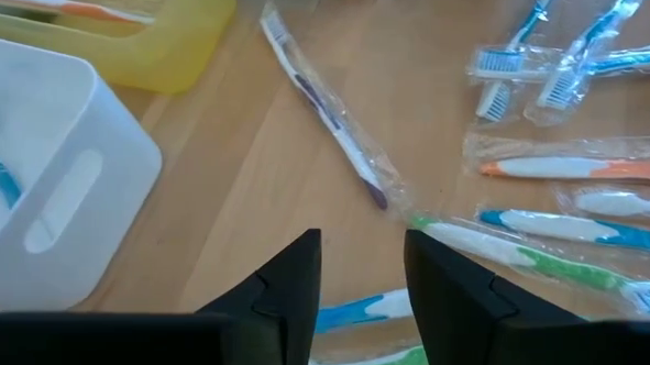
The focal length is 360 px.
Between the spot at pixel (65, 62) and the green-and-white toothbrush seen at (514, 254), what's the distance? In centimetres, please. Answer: 27.2 cm
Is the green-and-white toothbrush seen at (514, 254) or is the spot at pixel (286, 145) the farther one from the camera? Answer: the spot at pixel (286, 145)
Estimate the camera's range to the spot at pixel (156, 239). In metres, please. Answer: 0.233 m
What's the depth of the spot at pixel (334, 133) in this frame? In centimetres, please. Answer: 23.7 cm
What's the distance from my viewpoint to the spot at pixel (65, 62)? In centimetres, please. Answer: 19.9 cm
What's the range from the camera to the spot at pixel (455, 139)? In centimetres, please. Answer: 23.6 cm
